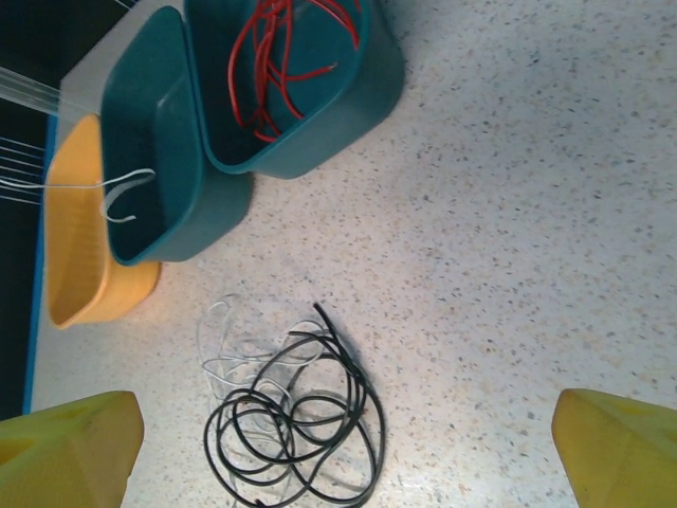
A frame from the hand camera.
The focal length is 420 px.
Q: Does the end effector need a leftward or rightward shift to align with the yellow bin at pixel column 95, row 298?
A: left
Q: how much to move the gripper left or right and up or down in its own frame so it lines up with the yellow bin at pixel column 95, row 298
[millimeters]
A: left by 251, down by 150
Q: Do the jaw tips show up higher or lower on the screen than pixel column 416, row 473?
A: higher
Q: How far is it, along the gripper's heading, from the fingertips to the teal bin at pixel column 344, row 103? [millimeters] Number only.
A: 206
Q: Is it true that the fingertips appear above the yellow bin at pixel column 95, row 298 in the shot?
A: no
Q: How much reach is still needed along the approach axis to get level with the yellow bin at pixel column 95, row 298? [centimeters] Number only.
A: 28.7
